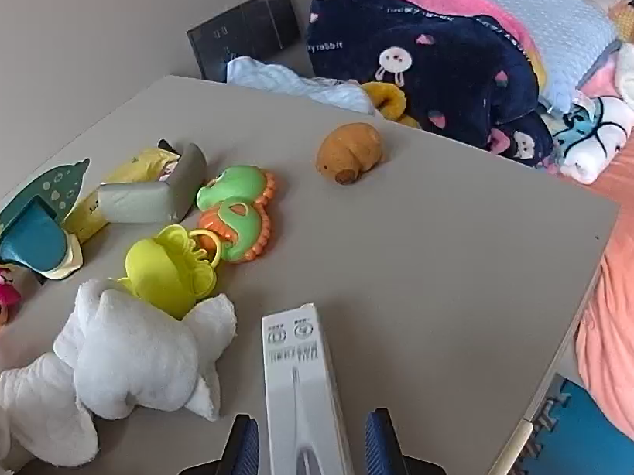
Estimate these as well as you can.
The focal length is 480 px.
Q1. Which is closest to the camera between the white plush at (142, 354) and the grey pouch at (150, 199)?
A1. the white plush

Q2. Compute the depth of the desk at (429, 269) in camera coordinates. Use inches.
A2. Depth: 10 inches.

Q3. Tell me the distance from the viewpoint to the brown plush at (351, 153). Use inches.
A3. Somewhere near 12 inches.

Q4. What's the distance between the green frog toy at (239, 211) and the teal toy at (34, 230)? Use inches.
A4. ~6 inches

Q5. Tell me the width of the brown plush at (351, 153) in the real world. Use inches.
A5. Approximately 2 inches.

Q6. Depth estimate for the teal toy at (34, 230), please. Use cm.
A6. Estimated at 28 centimeters.

